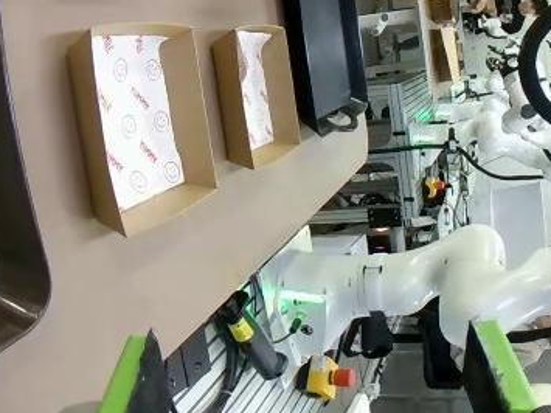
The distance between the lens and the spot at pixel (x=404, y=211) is 100.8 inches.
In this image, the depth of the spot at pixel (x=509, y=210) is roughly 102.9 inches.
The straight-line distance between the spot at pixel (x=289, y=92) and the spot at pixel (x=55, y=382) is 18.0 inches.
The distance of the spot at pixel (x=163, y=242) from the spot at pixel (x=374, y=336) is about 91.3 inches.
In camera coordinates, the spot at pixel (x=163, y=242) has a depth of 18.5 inches.
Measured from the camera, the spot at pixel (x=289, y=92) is 26.9 inches away.
